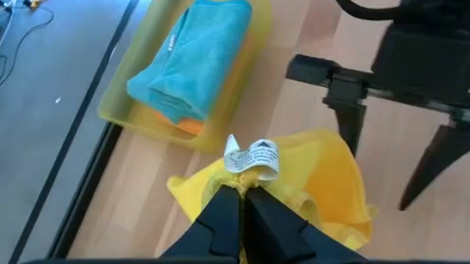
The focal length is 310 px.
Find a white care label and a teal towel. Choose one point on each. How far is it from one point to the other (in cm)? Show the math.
White care label: pixel (261, 155), depth ~ 10.2 cm
Teal towel: pixel (177, 84), depth ~ 38.1 cm
Offset across the image ~ 9.9 cm
Depth offset = 38.1 - 10.2 = 27.9 cm
Total distance = sqrt(offset across the image**2 + depth offset**2) = sqrt(9.9**2 + 27.9**2) = 29.6 cm
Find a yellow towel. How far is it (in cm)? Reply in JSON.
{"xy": [317, 151], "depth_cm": 13.1}
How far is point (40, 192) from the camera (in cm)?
185.9
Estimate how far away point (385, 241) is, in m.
0.307
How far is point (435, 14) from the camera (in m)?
0.188
